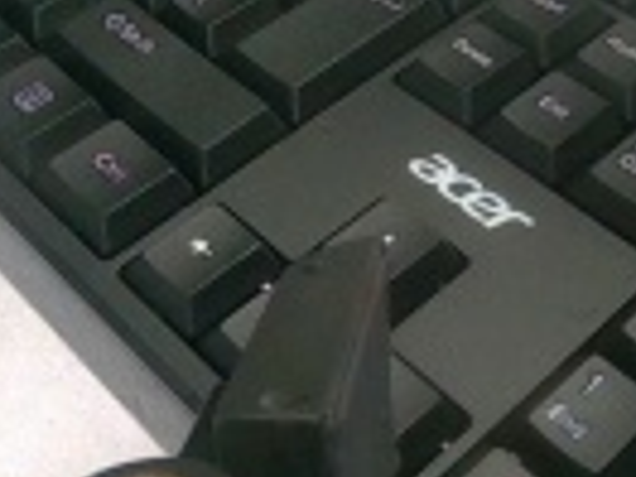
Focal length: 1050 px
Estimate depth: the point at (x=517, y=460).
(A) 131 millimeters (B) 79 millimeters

A

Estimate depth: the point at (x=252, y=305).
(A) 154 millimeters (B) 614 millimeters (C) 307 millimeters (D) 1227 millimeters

A

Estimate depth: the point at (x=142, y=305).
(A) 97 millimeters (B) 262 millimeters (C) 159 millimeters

C

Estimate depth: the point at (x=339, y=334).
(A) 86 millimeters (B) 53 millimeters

A

